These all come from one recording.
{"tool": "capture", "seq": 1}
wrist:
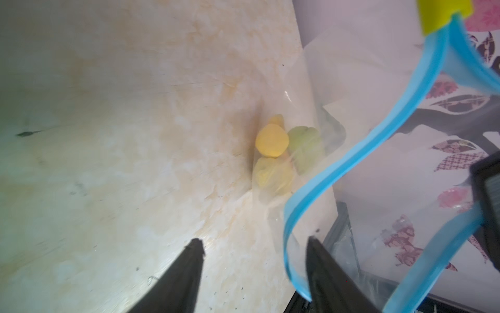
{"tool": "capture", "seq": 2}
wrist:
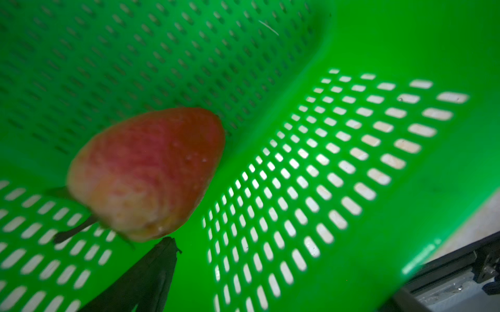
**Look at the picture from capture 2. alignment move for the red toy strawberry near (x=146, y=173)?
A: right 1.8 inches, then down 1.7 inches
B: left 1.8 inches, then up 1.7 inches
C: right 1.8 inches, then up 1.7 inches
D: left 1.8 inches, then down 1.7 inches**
B

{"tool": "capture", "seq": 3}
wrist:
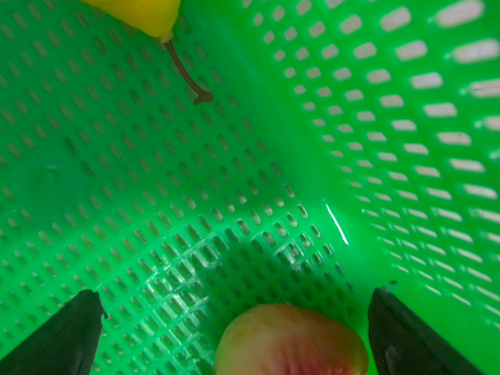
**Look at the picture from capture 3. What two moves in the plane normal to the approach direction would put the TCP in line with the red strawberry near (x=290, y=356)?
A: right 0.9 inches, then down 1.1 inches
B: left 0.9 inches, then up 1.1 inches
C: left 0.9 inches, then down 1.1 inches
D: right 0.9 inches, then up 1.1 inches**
A

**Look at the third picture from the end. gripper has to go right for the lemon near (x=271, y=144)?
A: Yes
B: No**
A

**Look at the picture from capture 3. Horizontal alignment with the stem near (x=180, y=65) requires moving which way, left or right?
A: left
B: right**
A

